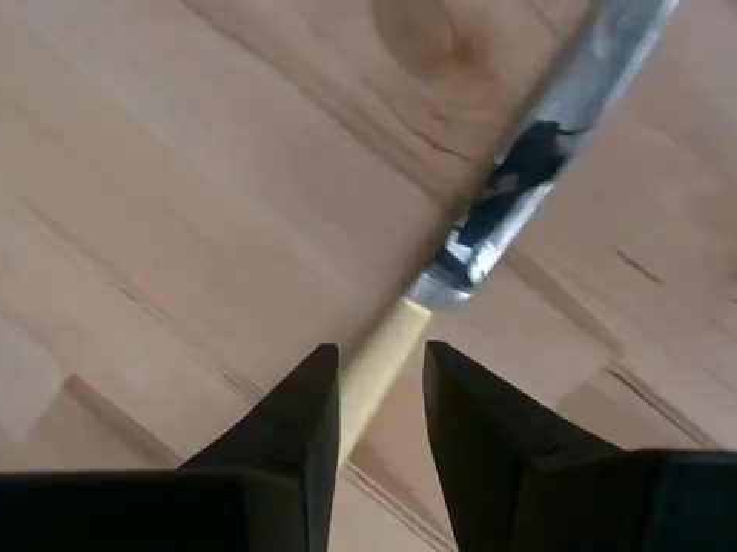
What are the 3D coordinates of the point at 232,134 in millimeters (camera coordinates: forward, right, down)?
(135, -38, -39)

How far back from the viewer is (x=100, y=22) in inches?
5.02

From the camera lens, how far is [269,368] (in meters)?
0.159

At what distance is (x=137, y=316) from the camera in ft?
0.514

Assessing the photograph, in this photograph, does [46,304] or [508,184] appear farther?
[46,304]

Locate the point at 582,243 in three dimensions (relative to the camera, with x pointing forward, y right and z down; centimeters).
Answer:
(13.6, 5.6, -0.9)

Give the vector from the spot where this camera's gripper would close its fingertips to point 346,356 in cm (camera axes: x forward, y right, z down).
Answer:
(4.5, -0.9, 0.6)

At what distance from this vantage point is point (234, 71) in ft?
0.423

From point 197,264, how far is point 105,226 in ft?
0.102

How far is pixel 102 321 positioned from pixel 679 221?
172mm

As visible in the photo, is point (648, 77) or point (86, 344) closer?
point (648, 77)

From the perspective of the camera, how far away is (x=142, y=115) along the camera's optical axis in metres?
0.135

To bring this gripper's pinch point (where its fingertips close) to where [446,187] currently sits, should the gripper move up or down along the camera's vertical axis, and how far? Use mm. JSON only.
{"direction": "up", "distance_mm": 42}

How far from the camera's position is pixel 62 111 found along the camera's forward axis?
0.447 ft

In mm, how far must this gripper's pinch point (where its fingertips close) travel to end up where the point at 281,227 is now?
54

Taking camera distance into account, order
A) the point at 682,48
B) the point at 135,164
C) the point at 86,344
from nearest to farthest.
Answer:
1. the point at 682,48
2. the point at 135,164
3. the point at 86,344

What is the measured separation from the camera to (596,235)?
135 mm

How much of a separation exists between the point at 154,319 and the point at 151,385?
2.6 cm

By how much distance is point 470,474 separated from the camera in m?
0.076

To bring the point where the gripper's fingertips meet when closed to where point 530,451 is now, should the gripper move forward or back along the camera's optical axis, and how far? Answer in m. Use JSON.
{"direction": "back", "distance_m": 0.048}

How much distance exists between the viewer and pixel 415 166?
0.438ft

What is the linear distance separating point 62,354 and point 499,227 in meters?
0.149

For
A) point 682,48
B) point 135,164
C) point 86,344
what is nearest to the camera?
point 682,48

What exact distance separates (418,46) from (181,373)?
122mm

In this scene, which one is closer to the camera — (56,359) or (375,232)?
(375,232)

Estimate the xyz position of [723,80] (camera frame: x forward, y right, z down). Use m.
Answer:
(0.121, 0.082, -0.045)

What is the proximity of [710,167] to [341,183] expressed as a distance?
9.1 cm
